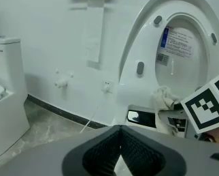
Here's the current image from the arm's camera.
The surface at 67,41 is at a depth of 64cm.
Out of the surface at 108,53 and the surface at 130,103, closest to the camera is the surface at 130,103.
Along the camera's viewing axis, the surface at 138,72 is 28cm out.
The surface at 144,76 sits 29cm from the camera.
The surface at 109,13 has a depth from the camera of 49cm.
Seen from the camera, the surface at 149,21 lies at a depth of 28cm.
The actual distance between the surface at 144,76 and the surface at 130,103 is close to 10cm.
